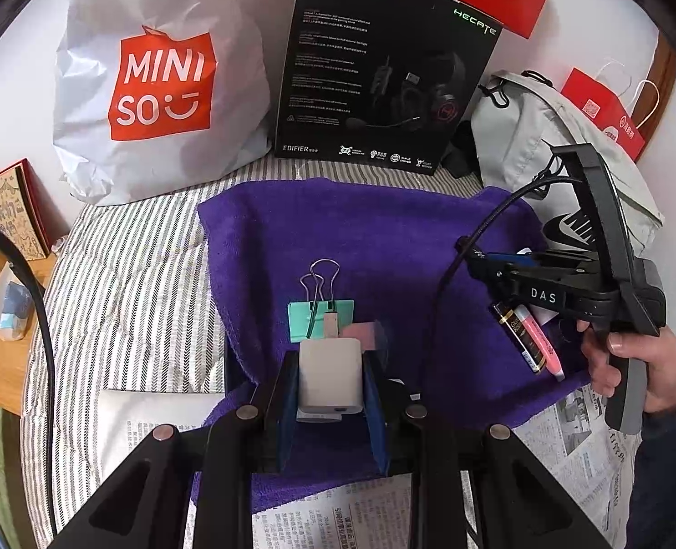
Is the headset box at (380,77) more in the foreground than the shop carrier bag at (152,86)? Nope
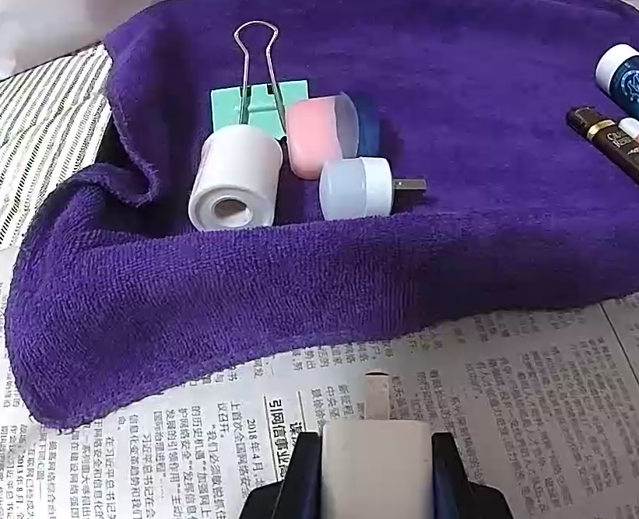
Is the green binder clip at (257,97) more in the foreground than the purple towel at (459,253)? Nope
